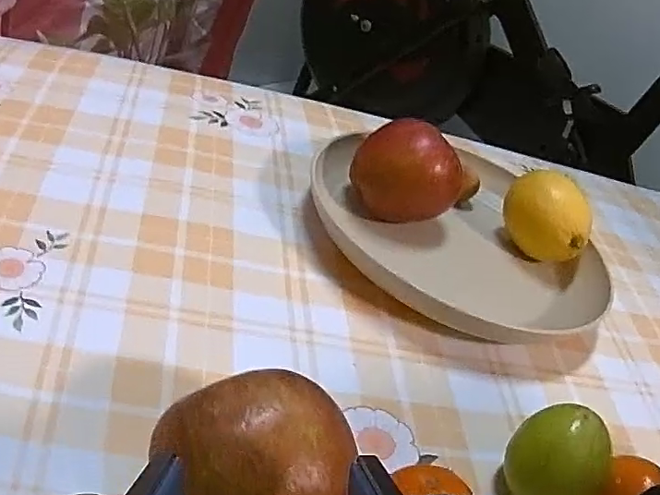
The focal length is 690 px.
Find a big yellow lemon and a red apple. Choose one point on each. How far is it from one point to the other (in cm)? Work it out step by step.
Big yellow lemon: pixel (546, 212), depth ≈ 39.4 cm
Red apple: pixel (408, 175), depth ≈ 37.7 cm
Difference in the image plane ≈ 9.3 cm
Depth difference = 39.4 - 37.7 = 1.7 cm
Distance = √(difference in the image plane² + depth difference²) = √(9.3² + 1.7²) = 9.5 cm
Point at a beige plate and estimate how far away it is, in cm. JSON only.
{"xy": [454, 267], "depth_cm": 39.2}
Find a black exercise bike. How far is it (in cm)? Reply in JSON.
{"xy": [403, 4], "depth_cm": 134.6}
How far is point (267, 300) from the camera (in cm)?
33.3
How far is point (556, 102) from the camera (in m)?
1.079
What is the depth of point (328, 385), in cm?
30.1
